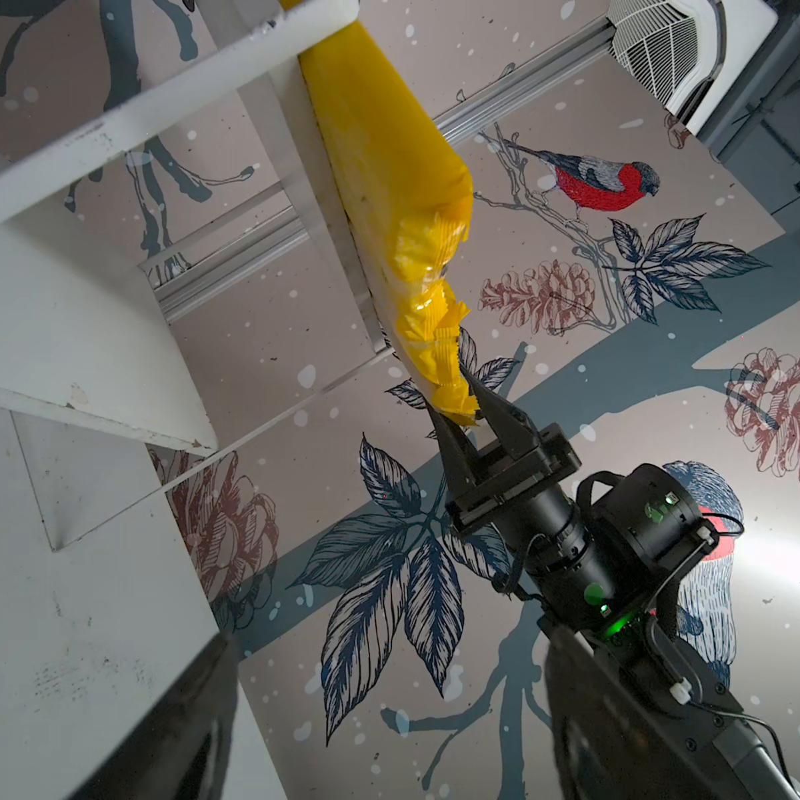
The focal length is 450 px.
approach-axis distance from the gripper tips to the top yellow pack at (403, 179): 3 inches
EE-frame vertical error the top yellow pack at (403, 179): up 3 inches
